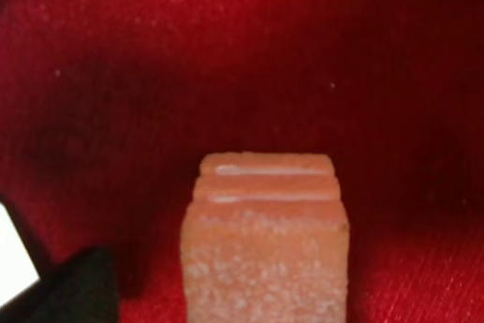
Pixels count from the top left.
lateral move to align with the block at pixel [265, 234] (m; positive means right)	-0.010
